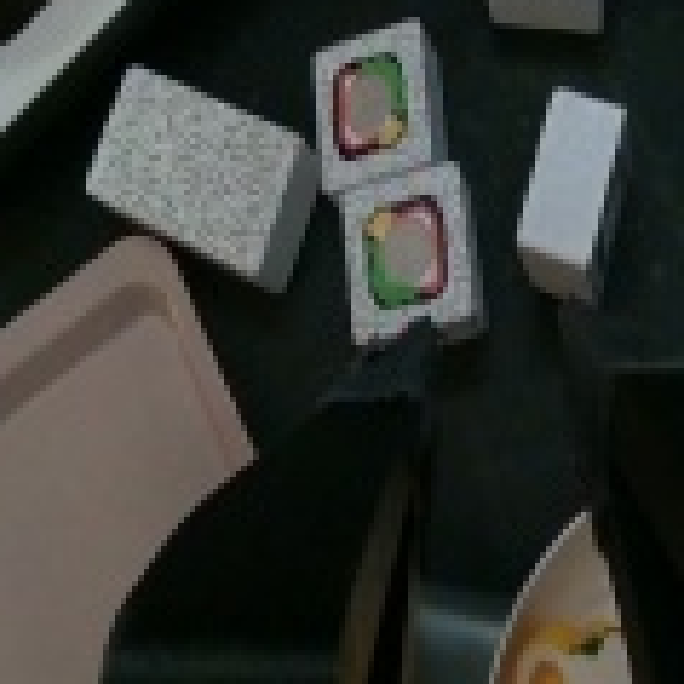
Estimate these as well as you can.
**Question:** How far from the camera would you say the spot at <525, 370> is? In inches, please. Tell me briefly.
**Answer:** From the viewpoint of this photo, the spot at <525, 370> is 10.3 in away.

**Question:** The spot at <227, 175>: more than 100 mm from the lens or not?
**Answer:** yes

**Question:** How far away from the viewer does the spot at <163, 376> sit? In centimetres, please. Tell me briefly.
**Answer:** In camera coordinates, the spot at <163, 376> has a depth of 30.2 cm.

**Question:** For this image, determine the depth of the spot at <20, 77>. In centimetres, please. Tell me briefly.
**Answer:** The depth of the spot at <20, 77> is 31.2 cm.

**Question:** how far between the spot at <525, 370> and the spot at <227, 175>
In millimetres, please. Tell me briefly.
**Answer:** As the crow flies, the spot at <525, 370> to the spot at <227, 175> is 104 mm.

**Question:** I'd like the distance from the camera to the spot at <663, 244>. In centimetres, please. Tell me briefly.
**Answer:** From where the picture was taken, the spot at <663, 244> is about 25.4 cm away.

